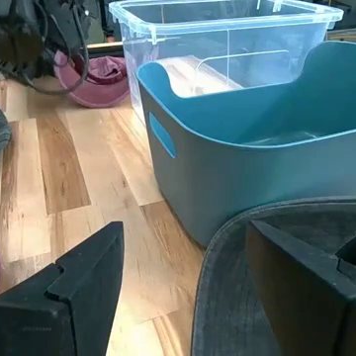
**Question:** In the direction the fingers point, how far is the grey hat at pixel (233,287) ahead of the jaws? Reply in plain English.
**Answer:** It's 8.5 cm.

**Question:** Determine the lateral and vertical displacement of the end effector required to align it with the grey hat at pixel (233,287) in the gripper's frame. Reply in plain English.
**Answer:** 4.1 cm to the right and 9.2 cm down to line up with the grey hat at pixel (233,287).

